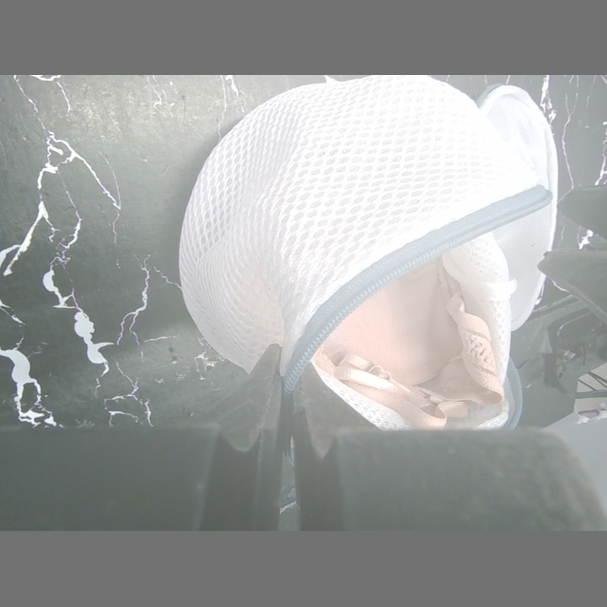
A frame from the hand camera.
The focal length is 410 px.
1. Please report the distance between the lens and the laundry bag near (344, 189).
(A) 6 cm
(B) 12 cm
(B)
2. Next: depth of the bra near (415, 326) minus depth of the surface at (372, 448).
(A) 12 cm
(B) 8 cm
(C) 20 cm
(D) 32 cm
(C)
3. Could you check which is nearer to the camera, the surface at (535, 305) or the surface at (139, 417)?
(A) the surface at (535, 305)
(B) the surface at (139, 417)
(B)
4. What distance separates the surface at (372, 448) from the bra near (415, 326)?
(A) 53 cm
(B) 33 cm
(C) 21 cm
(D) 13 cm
(C)
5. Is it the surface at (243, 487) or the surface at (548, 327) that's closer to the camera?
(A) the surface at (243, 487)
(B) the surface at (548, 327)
(A)
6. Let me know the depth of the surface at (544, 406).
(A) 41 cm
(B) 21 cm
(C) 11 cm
(A)
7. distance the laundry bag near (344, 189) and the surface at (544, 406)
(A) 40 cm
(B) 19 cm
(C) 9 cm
(A)
